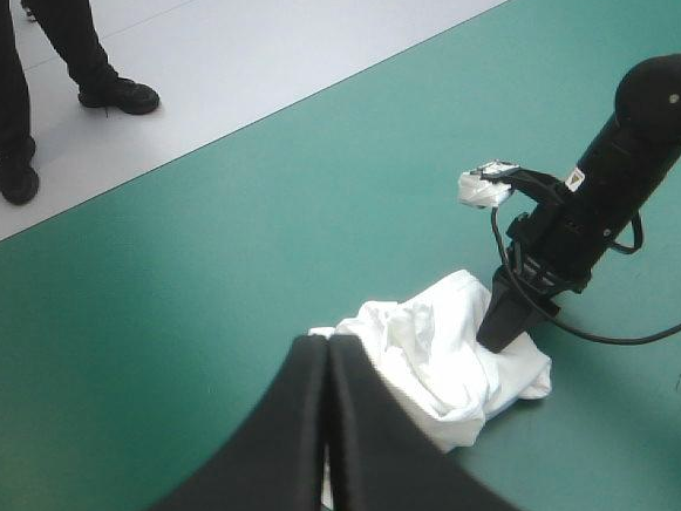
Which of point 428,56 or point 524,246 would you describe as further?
point 428,56

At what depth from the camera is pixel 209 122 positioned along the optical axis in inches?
63.48

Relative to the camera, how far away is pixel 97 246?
0.65 meters

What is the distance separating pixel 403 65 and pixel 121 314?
47.2 centimetres

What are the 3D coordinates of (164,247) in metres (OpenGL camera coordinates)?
(-0.195, 0.009, -0.640)

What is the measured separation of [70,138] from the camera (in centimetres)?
162.8

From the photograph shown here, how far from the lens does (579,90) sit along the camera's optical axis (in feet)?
2.32

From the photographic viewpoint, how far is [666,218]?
601 mm

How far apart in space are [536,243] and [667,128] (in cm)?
13.0

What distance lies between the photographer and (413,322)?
532 millimetres

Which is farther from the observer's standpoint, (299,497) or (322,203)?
(322,203)

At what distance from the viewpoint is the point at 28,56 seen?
1854 millimetres

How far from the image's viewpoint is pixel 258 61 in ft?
5.68

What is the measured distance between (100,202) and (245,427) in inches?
26.21

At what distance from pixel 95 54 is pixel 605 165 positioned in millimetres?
1460

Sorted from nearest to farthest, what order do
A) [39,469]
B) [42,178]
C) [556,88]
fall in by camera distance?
[39,469] < [556,88] < [42,178]

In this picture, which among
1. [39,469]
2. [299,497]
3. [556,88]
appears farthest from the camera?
[556,88]

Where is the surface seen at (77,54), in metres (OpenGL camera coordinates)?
(-0.678, 0.521, -1.468)

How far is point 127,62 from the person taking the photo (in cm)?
178.9

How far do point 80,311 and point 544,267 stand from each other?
0.46 meters

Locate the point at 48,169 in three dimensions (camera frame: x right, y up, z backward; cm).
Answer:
(-80.0, 23.7, -157.2)

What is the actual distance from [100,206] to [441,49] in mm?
483

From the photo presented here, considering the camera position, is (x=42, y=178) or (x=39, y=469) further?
(x=42, y=178)
